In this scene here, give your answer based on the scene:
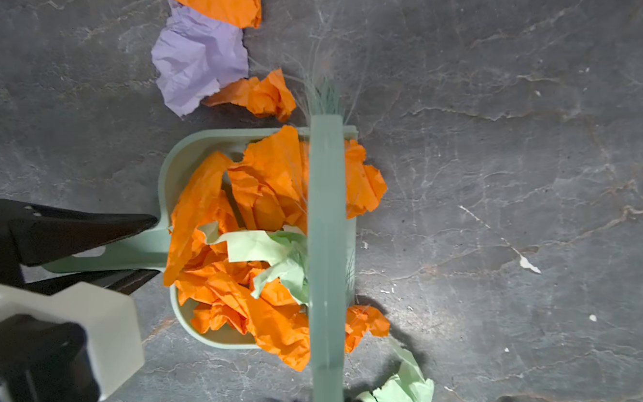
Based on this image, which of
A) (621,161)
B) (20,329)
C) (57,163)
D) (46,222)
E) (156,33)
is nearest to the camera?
(20,329)

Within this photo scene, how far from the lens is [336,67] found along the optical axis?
21.9 cm

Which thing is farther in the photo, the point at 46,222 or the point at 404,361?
the point at 404,361

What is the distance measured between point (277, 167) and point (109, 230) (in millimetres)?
101

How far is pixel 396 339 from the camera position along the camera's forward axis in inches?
9.07

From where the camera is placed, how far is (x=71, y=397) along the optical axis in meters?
0.099

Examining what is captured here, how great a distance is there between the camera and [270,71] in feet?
0.743

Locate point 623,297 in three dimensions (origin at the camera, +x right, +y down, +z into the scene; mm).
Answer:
(198, 59, 203)

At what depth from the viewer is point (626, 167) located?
0.645ft

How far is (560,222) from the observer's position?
0.674 ft

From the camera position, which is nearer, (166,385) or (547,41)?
(547,41)

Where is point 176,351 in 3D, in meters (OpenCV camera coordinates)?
(-0.121, 0.118, 0.261)

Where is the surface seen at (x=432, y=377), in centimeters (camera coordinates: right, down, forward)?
(8.3, 12.3, 22.9)

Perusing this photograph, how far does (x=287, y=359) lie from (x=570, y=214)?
205 millimetres

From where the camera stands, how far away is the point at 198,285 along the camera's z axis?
20.8 centimetres

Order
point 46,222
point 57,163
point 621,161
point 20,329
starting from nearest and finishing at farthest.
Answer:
point 20,329
point 46,222
point 621,161
point 57,163

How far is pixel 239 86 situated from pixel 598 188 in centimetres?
23.5

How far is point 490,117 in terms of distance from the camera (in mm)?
206

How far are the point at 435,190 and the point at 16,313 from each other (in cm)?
21.4

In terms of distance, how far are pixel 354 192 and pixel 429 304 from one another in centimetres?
9.7

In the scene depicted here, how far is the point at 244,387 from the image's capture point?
25.5 centimetres

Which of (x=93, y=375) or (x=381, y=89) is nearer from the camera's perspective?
(x=93, y=375)
